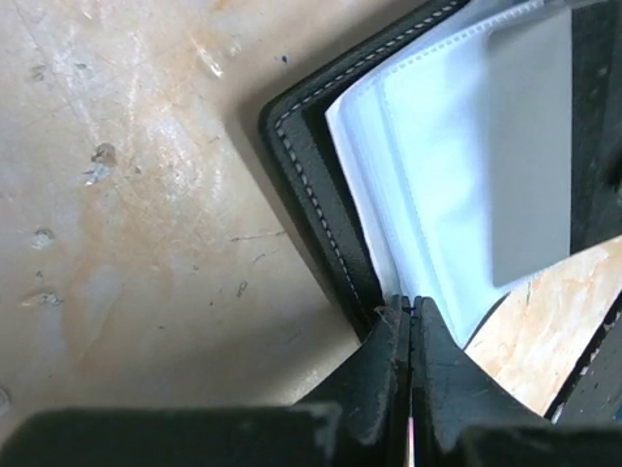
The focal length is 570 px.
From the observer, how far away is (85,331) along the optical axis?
10.3 centimetres

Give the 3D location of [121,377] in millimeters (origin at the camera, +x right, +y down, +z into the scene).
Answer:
(-33, 26, 109)

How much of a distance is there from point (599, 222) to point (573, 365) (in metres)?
0.106

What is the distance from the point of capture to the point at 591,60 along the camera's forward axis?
0.132 meters

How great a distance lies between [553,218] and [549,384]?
0.104 meters

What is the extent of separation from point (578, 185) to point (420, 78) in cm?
6.5

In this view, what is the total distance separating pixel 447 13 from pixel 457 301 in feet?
0.252

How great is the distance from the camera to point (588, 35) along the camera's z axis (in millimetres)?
128

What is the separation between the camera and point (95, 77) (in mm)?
97

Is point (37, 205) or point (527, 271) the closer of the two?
point (37, 205)

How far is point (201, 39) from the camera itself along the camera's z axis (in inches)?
4.20

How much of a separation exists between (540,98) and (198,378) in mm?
103

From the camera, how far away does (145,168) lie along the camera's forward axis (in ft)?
0.343

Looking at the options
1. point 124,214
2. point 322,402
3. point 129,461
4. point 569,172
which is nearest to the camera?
point 129,461

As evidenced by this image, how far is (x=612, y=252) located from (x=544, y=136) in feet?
0.461

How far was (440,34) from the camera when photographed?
4.84 inches

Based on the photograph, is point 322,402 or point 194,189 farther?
point 194,189

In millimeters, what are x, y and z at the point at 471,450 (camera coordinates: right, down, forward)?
(10, 14, 34)

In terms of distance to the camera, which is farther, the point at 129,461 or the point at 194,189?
the point at 194,189

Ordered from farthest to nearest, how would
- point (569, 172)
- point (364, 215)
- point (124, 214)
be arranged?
1. point (569, 172)
2. point (364, 215)
3. point (124, 214)

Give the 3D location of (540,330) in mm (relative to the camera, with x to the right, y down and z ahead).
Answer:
(92, 39, 214)

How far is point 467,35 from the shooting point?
0.123 m

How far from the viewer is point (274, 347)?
0.129 metres
